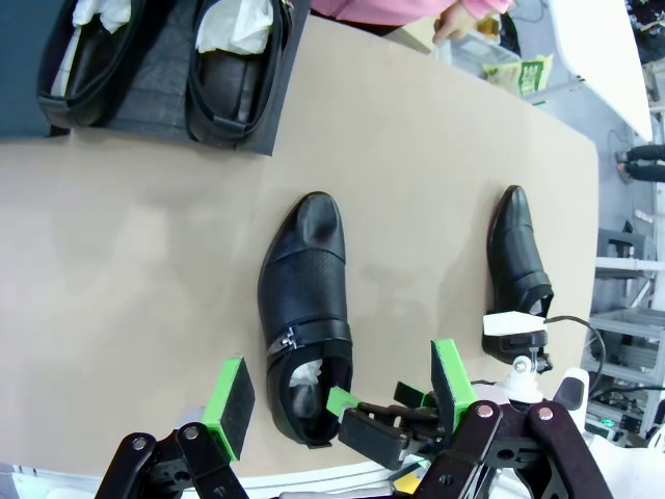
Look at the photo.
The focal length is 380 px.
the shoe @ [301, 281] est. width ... 90 millimetres
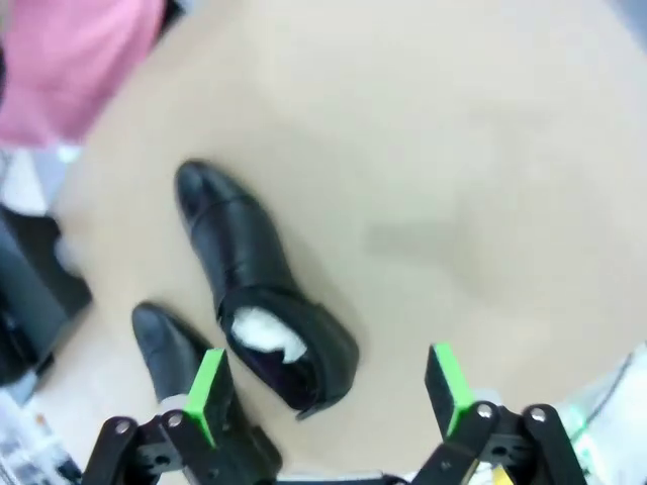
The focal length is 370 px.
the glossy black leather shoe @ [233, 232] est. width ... 75 millimetres
